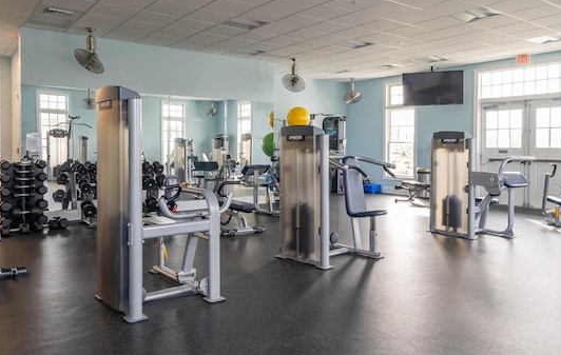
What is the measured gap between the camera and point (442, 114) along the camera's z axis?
438 inches

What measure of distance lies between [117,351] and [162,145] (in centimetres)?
628

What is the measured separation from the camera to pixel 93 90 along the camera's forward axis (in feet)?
26.8

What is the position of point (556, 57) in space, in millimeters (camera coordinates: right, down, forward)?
(5074, -2212, 8985)

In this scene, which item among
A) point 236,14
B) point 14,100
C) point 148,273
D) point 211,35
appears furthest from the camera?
point 14,100

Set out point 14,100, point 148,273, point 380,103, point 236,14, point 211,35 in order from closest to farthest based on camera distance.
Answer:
point 148,273 < point 236,14 < point 211,35 < point 14,100 < point 380,103

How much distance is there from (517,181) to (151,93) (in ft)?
20.0

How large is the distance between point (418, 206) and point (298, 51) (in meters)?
3.75

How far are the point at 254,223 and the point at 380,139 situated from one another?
597cm

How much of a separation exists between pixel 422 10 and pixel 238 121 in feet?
15.0

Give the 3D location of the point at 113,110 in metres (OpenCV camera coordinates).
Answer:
(-1.15, -0.46, 3.46)

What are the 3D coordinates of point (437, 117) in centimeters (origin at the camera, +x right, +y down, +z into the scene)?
(358, -137, 1124)

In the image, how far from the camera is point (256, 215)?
8.54m

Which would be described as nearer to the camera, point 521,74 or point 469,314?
point 469,314

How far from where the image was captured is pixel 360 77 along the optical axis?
12.4m

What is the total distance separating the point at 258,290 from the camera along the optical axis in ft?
13.4

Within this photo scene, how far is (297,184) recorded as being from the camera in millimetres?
5039

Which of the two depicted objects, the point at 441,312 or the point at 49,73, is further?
the point at 49,73

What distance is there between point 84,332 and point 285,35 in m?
5.89

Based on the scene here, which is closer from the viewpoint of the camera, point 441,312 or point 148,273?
point 441,312

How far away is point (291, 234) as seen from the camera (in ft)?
16.9

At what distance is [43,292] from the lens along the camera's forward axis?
4.02m

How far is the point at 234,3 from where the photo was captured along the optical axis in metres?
6.24
